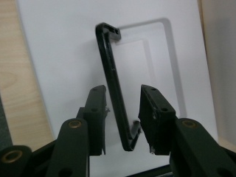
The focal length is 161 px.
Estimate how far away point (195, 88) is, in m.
0.18
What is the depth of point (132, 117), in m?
0.18
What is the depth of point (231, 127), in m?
0.18
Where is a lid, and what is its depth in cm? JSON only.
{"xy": [62, 55], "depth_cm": 15.6}
